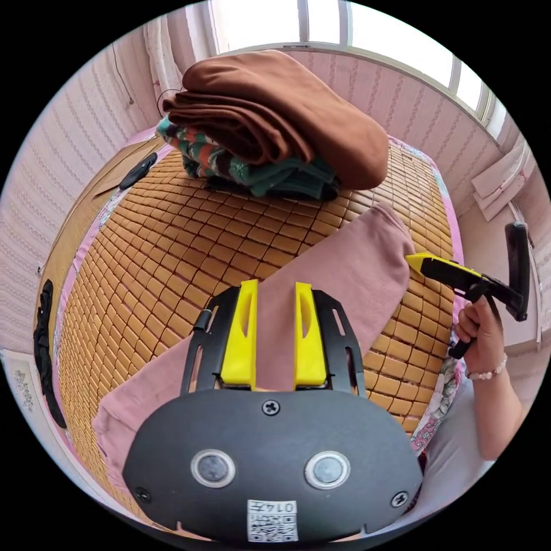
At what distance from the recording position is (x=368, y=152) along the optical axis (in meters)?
0.132

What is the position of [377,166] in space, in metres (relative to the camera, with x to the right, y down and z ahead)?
(0.119, -0.136, 0.139)

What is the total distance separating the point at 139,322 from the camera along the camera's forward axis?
0.192 m

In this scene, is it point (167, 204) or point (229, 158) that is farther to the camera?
point (167, 204)

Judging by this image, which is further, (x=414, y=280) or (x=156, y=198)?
(x=156, y=198)

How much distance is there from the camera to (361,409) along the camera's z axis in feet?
0.139

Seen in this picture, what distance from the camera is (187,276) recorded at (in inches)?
8.26

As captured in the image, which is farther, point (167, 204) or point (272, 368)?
point (167, 204)

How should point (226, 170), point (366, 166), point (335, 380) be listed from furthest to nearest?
point (226, 170), point (366, 166), point (335, 380)

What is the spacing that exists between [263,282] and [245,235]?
81mm

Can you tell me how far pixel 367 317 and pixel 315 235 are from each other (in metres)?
0.128

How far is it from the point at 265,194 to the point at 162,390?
33.1 cm

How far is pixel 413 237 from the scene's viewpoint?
207 millimetres

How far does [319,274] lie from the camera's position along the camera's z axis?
18.8cm

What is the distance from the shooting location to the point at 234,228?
0.230 m

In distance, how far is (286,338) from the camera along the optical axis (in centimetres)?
16.8

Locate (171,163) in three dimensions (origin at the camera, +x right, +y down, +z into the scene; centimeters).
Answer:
(-32.3, -36.5, 35.2)

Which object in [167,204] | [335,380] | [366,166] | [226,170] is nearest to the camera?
[335,380]

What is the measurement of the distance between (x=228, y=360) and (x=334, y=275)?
0.157m

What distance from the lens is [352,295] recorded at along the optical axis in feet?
0.586

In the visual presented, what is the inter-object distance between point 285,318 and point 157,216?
1.044 ft

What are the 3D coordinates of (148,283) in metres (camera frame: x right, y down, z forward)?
(-0.206, 0.002, 0.212)

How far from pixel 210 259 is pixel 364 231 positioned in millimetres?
222
